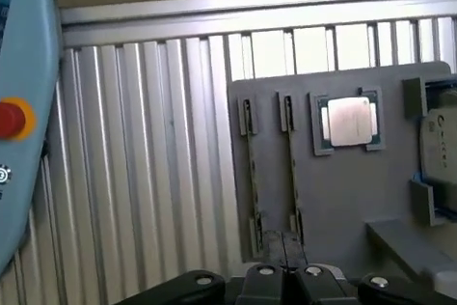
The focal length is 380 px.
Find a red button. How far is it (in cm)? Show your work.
Position in the image: (2, 119)
Endpoints: (3, 102), (3, 138)
Apparent size = 138 - 102 = 36 px
Physical size ≈ 2.9 cm
Distance from the camera = focal length × physical size / apparent size = 380 × 2.9 / 36 = 30.6 cm
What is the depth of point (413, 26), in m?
0.360
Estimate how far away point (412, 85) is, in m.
0.330
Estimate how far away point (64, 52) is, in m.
0.356
